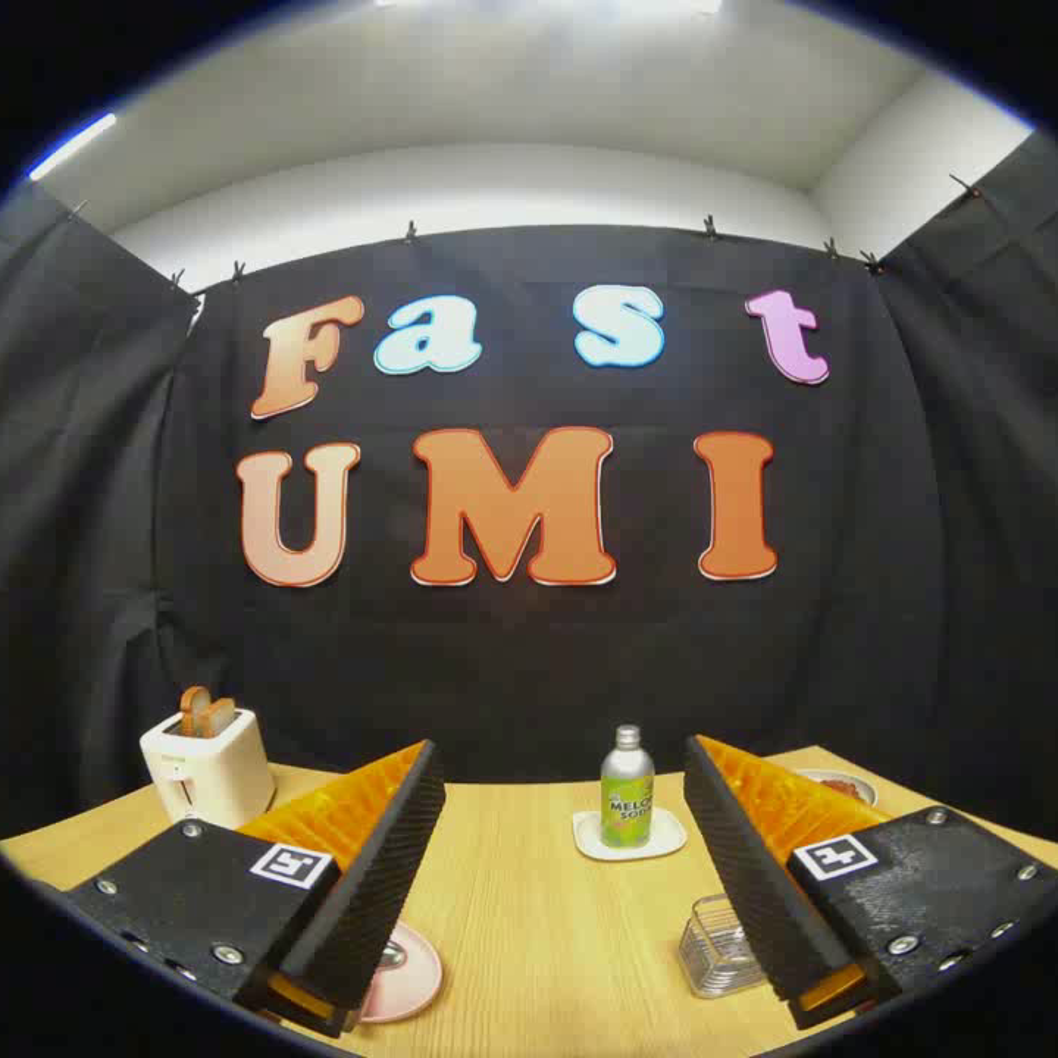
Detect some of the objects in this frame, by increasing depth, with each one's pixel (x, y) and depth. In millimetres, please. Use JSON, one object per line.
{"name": "white toaster", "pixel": [225, 779], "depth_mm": 401}
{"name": "green bottle", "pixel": [628, 773], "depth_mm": 469}
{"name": "white plate", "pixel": [667, 833], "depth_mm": 503}
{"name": "orange letter", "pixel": [260, 475], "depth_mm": 852}
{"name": "orange letter", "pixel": [559, 487], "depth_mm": 853}
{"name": "orange letter", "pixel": [738, 550], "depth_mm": 853}
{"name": "blue letter", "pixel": [435, 332], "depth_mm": 894}
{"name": "orange letter", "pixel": [312, 335], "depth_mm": 901}
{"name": "blue letter", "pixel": [622, 329], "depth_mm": 906}
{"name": "purple letter", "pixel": [782, 322], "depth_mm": 927}

